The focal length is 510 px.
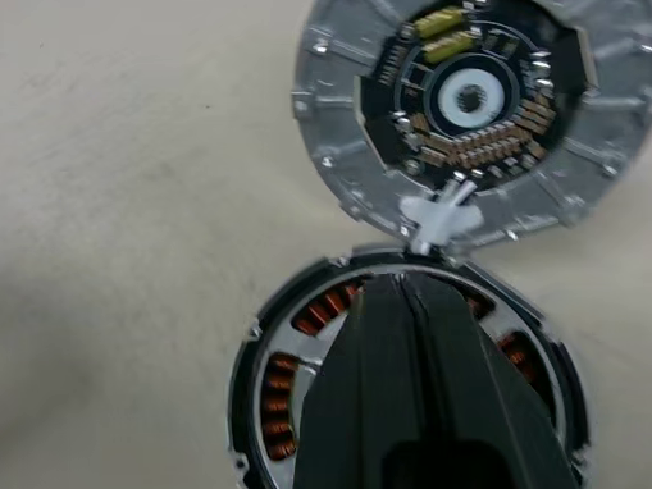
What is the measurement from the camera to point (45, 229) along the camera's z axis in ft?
0.648

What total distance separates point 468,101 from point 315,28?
1.71 inches

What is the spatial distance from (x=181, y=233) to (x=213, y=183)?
0.027m

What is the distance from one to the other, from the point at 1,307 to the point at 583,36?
19.8 cm

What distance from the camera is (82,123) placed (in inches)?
9.10

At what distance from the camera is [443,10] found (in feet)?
0.392

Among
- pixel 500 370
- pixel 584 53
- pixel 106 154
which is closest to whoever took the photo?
pixel 500 370

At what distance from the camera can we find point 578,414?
122 millimetres

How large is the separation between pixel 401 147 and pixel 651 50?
6.3cm

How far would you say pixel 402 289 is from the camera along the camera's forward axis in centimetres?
8.5

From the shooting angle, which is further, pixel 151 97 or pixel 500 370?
pixel 151 97

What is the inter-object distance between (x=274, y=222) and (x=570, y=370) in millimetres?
117

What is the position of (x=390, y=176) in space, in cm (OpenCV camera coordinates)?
(1.9, -2.0, 14.4)

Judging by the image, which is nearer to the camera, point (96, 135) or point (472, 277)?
point (472, 277)

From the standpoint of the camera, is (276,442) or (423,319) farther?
(276,442)

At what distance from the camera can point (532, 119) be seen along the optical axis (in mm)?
129

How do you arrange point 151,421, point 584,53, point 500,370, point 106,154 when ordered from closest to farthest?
point 500,370, point 584,53, point 151,421, point 106,154

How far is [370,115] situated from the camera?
0.449ft

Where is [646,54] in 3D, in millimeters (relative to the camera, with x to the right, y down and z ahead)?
(73, -44, 111)

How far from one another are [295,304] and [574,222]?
0.080m

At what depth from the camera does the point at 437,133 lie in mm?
137

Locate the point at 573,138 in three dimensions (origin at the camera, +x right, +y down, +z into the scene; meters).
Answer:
(0.064, -0.027, 0.127)

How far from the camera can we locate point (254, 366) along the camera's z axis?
13.7 centimetres
